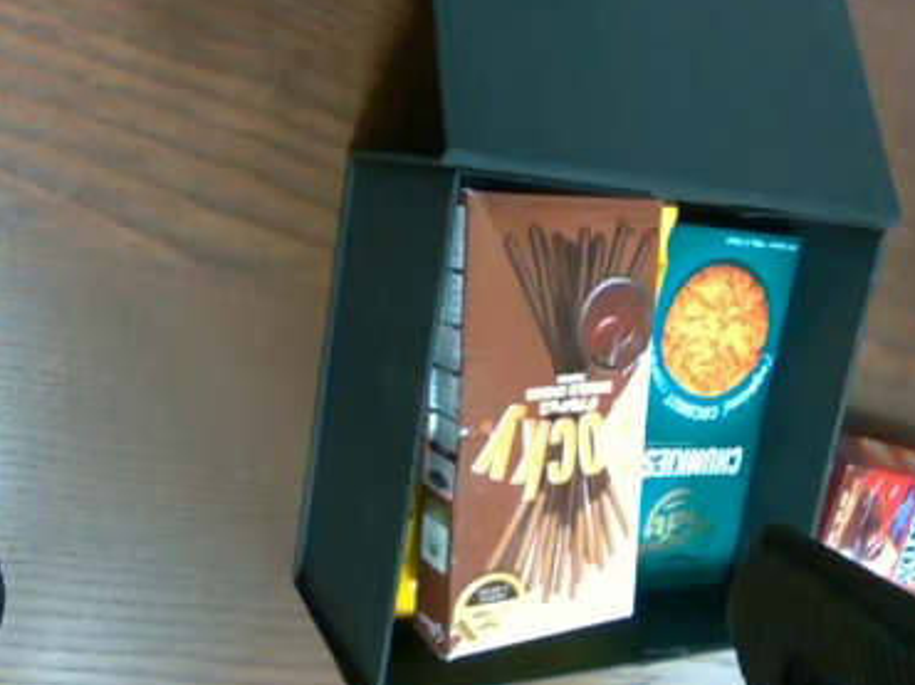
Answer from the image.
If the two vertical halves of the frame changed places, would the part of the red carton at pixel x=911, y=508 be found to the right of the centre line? No.
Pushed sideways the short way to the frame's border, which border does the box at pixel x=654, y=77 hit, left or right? Right.
